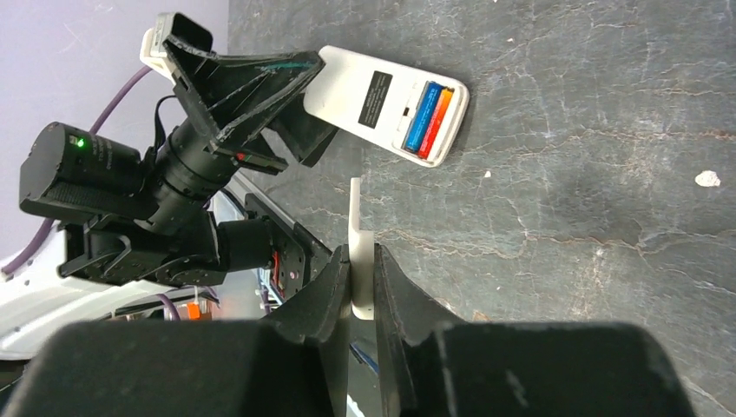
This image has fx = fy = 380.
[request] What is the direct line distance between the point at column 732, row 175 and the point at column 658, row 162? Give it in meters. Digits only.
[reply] 0.022
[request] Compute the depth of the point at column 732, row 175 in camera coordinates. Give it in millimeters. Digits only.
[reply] 135
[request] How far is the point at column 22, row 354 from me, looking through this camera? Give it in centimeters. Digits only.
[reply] 40.5
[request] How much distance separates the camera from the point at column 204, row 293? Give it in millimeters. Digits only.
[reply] 765
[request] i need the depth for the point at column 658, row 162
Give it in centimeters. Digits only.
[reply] 15.2
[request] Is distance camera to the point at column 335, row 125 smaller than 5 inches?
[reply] no
